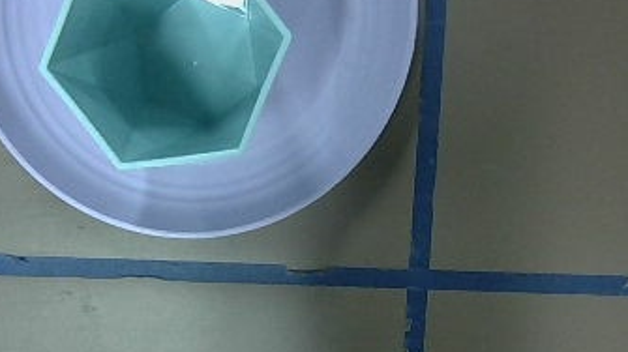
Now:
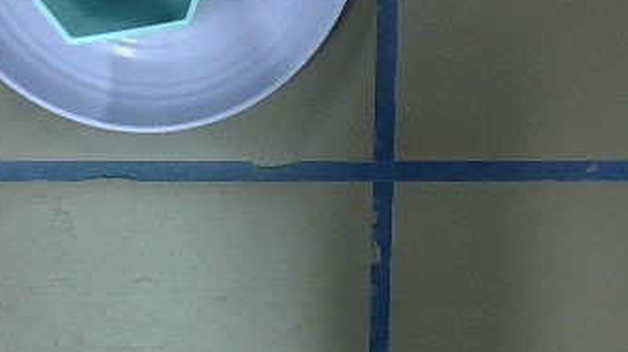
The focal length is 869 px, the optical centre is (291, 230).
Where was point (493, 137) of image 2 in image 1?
[530, 249]
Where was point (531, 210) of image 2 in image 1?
[565, 323]
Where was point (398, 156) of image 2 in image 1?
[433, 264]
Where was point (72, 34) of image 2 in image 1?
[120, 158]
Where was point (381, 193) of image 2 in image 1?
[415, 301]
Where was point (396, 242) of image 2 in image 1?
[428, 351]
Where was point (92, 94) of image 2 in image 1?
[127, 195]
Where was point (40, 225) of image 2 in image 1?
[67, 322]
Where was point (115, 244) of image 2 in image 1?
[142, 343]
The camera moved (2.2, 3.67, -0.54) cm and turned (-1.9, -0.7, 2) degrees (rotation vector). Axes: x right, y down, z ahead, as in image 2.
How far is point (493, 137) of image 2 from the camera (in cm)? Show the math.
In image 1: (530, 249)
Lens distortion: small
With the camera's turn undone = (530, 249) rotated by (1.9, 0.7, -2) degrees = (541, 212)
Parallax in y = 212 − 137 = 75 px
Pixels from centre = 212 − 230 = -18 px
Depth = (focal length × move down − pixels from centre × move ahead) / parallax = (869 × 3.67 − (-18) × (-0.54)) / 75 = (3189.23 − 9.72) / 75 = 3179.51 / 75 = 42.4 cm
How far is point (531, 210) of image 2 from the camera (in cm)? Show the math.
In image 1: (565, 323)
Lens distortion: small
With the camera's turn undone = (565, 323) rotated by (1.9, 0.7, -2) degrees = (579, 284)
Parallax in y = 284 − 210 = 74 px
Pixels from centre = 284 − 230 = 54 px
Depth = (focal length × move down − pixels from centre × move ahead) / parallax = (869 × 3.67 − 54 × (-0.54)) / 74 = (3189.23 − (-29.16)) / 74 = 3218.39 / 74 = 43.5 cm
